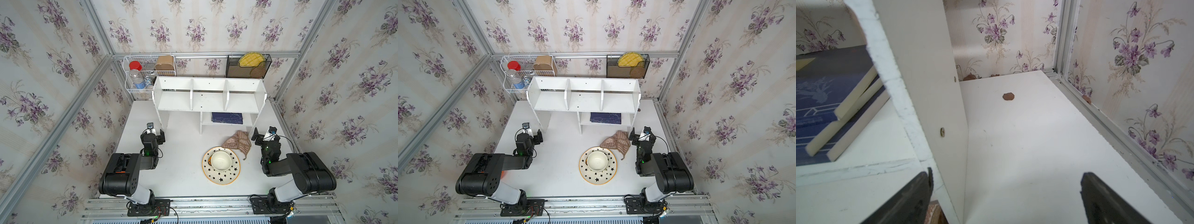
[request] Is the gap between the fingertips and the brown crumb at column 1008, row 96 smaller than 0.1 meters?
[reply] No.
